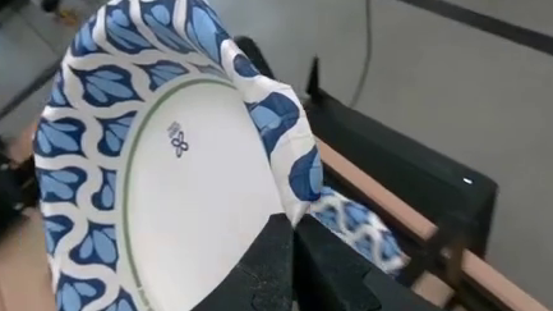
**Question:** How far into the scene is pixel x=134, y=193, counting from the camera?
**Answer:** 183 millimetres.

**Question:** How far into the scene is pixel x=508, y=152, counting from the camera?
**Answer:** 1292 millimetres.

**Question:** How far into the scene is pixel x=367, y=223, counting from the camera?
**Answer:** 301 millimetres.

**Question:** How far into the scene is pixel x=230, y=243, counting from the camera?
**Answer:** 145 millimetres.

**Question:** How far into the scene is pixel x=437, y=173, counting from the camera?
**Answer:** 800 millimetres.

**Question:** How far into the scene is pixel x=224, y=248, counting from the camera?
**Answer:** 147 millimetres.

